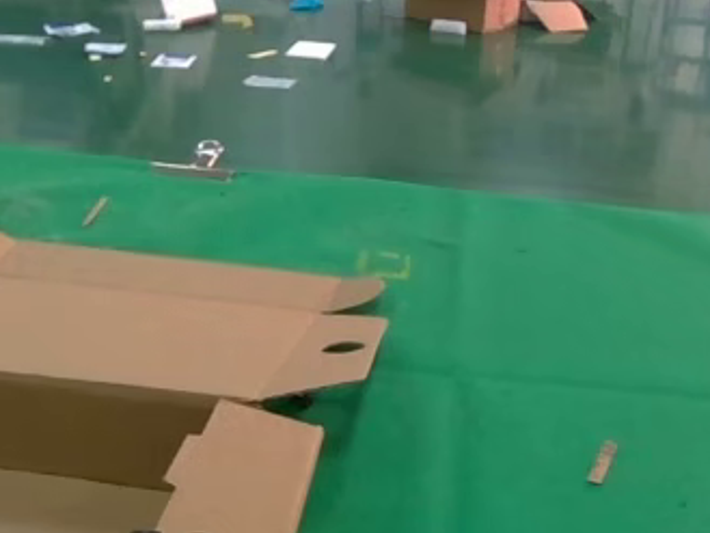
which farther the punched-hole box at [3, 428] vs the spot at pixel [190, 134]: spot at pixel [190, 134]
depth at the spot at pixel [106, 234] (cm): 66.0
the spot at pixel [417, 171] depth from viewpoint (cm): 259.8
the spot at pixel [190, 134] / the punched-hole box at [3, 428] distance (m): 2.422
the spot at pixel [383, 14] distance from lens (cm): 405.0
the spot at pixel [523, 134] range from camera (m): 2.876
